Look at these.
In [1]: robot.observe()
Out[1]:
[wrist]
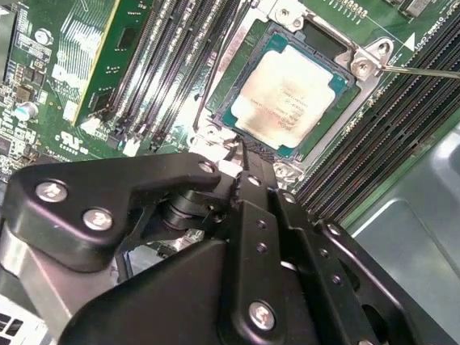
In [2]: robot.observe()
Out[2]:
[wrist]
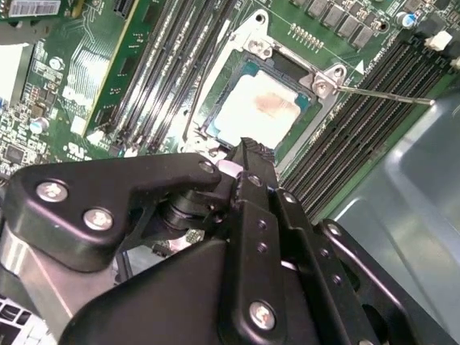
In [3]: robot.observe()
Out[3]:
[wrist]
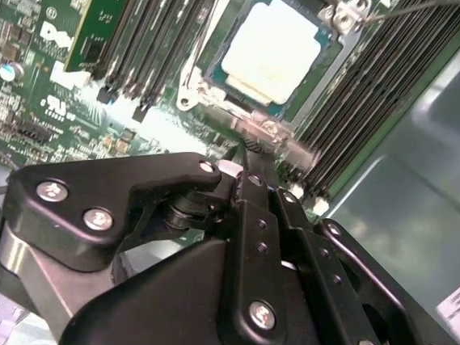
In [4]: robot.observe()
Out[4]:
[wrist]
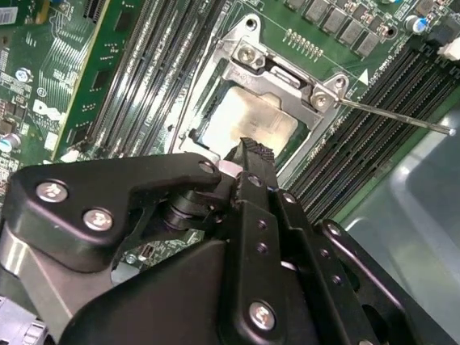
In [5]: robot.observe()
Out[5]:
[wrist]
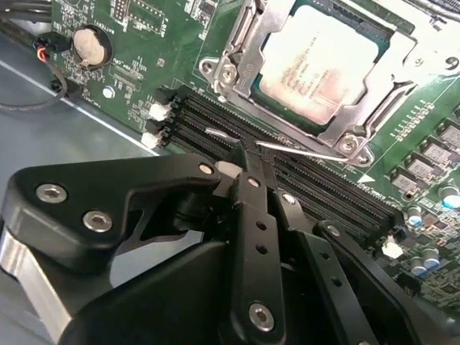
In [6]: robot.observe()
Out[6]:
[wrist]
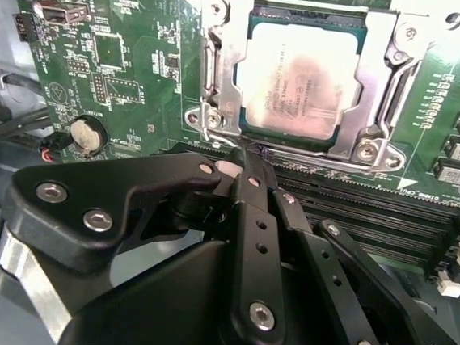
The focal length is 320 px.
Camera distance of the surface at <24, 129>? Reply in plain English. In camera coordinates, the surface at <24, 129> has a depth of 219 mm.
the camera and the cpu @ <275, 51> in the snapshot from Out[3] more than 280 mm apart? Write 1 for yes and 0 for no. 0
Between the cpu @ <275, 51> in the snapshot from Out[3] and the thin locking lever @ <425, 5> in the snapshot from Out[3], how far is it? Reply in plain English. The estimated distance from the cpu @ <275, 51> in the snapshot from Out[3] to the thin locking lever @ <425, 5> in the snapshot from Out[3] is 83 mm.
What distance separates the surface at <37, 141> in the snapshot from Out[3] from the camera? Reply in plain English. Looking through the camera, the surface at <37, 141> in the snapshot from Out[3] is about 198 mm away.
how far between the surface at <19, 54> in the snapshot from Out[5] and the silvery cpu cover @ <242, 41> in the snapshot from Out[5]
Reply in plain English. The surface at <19, 54> in the snapshot from Out[5] and the silvery cpu cover @ <242, 41> in the snapshot from Out[5] sit about 164 mm from each other.
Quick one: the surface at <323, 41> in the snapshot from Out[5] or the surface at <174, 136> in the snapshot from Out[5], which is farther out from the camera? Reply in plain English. Of the surface at <174, 136> in the snapshot from Out[5] and the surface at <323, 41> in the snapshot from Out[5], the more distant from the viewpoint is the surface at <174, 136> in the snapshot from Out[5].
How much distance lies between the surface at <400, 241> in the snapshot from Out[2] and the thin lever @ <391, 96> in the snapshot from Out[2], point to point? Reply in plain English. As the crow flies, the surface at <400, 241> in the snapshot from Out[2] to the thin lever @ <391, 96> in the snapshot from Out[2] is 86 mm.
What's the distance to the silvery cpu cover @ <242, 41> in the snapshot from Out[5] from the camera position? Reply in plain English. The z-distance from the camera to the silvery cpu cover @ <242, 41> in the snapshot from Out[5] is 149 mm.
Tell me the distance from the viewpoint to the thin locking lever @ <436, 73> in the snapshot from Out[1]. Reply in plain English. In camera coordinates, the thin locking lever @ <436, 73> in the snapshot from Out[1] has a depth of 157 mm.
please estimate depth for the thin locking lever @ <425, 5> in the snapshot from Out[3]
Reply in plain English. Seen from the camera, the thin locking lever @ <425, 5> in the snapshot from Out[3] lies at a depth of 169 mm.
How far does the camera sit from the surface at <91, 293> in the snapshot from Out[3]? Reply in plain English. Along the camera's viewing axis, the surface at <91, 293> in the snapshot from Out[3] is 64 mm out.
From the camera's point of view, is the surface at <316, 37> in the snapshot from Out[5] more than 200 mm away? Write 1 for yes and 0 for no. 0
